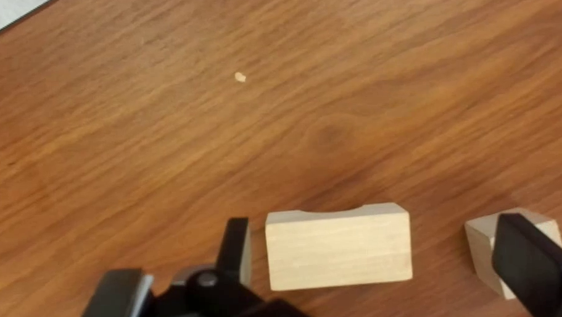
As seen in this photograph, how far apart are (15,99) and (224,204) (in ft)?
0.369

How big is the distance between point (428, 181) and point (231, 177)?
0.097 metres

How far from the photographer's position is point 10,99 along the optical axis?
0.740ft

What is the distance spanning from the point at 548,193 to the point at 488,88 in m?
0.060

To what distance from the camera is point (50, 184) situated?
22.8 centimetres

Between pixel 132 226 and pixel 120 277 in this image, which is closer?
pixel 120 277

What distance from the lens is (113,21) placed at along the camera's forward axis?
0.221 metres

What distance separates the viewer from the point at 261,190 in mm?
223

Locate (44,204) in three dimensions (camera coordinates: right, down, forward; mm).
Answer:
(-117, 23, 228)

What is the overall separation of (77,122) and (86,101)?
0.036 feet

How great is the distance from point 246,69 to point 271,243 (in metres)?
0.085

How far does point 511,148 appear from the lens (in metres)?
0.216

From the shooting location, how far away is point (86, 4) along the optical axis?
0.221 m

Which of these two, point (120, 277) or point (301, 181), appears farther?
point (301, 181)

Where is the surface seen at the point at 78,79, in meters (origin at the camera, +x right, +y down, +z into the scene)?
(-0.097, -0.038, 0.224)

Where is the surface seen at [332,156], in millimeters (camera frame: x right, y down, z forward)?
(25, -1, 220)

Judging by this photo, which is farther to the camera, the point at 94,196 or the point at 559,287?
the point at 94,196

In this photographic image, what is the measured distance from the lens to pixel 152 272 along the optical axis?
9.00 inches

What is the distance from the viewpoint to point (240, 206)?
224 mm

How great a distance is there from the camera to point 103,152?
0.226 metres

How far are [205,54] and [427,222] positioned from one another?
13.5 cm
